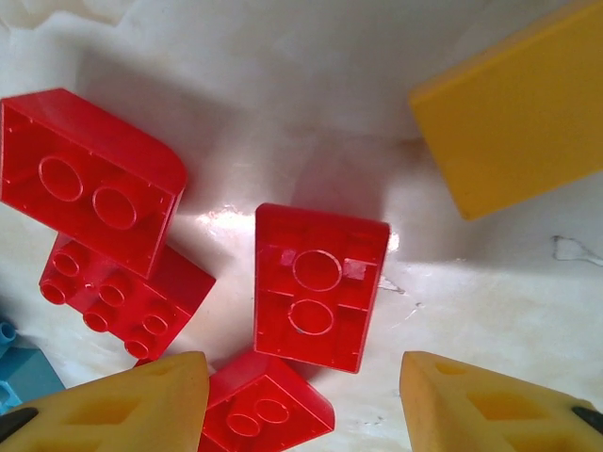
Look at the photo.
Looking at this photo, which side of the orange-yellow brick at (510, 120) holds the red lego at (80, 169), left or right?
left
Which gripper side, left or right, should face away from the orange-yellow brick at (510, 120) for a sideways push, as the camera sees it?
left
